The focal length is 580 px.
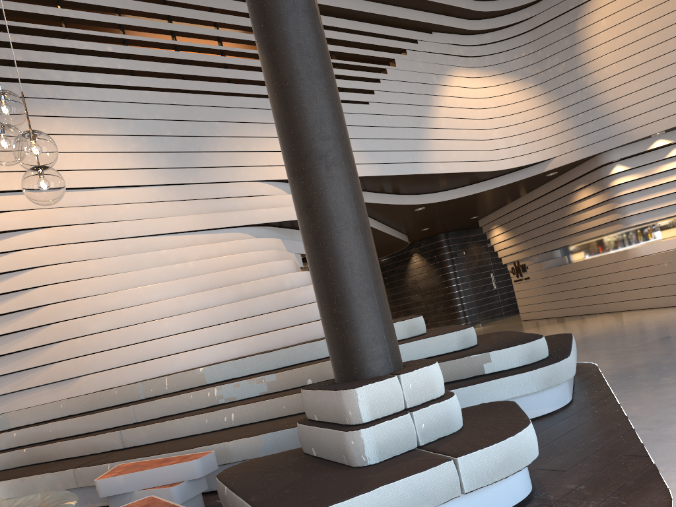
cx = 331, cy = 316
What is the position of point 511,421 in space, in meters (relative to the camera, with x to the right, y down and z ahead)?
(0.89, 0.52, 2.87)

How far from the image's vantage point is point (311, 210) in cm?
300

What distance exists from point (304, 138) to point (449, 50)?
25.3ft

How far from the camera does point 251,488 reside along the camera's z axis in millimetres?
2752

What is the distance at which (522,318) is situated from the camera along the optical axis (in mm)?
14102

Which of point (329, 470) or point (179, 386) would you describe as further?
point (179, 386)

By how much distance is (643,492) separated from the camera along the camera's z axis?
254 cm

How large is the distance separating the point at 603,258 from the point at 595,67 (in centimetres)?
340

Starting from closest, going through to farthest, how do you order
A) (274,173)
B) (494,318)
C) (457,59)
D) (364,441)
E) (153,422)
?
(364,441) → (153,422) → (274,173) → (457,59) → (494,318)

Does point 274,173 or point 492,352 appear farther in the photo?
point 274,173

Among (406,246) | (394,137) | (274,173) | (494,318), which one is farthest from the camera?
(406,246)

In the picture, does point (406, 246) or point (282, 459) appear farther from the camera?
point (406, 246)

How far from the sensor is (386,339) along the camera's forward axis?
9.86 ft

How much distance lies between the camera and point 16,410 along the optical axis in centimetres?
557

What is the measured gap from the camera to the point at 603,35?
9.13m

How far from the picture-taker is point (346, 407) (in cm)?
274

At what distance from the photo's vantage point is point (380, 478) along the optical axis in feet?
7.95

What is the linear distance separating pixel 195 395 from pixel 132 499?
4.25ft

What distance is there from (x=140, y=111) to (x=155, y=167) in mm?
608

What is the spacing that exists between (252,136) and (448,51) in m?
4.38

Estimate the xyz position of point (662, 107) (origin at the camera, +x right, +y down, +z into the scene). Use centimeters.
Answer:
(499, -315, 877)

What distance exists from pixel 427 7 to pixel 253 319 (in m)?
6.27

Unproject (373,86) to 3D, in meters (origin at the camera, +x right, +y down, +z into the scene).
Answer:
(0.62, -3.32, 8.38)
